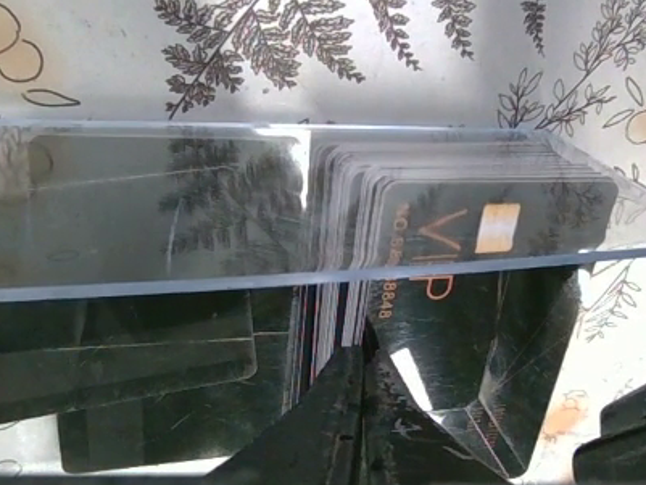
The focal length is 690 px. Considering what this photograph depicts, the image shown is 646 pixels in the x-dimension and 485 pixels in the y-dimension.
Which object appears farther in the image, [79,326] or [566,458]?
[566,458]

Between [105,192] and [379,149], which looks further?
[379,149]

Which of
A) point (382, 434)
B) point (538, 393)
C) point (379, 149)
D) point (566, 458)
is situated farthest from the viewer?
point (566, 458)

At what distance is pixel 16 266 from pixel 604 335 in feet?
0.554

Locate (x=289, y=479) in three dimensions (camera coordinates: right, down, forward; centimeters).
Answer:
(-0.4, 2.7, 7.8)

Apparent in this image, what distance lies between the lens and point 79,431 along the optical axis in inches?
6.62

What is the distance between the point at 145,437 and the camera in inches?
6.81

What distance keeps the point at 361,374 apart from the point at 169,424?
71 millimetres

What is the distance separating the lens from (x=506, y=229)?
0.423ft

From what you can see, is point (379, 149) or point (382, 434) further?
point (379, 149)

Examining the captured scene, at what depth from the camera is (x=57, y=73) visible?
133 mm

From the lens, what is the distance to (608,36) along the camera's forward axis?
0.159m

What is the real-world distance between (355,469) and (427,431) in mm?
15

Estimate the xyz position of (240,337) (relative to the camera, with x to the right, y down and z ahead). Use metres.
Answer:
(-0.019, 0.023, 0.165)

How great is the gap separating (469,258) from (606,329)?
10.7 centimetres

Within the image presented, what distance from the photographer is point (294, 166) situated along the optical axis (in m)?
0.142

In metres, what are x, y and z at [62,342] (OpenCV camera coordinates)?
(-0.058, 0.022, 0.157)

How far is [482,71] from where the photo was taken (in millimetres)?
155

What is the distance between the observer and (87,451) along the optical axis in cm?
17.1

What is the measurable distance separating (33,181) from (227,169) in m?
0.035

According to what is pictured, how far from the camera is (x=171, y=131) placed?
143mm

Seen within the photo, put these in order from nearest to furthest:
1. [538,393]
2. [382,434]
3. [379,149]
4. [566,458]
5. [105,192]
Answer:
1. [382,434]
2. [105,192]
3. [379,149]
4. [538,393]
5. [566,458]

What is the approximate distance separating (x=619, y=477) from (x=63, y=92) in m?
0.132
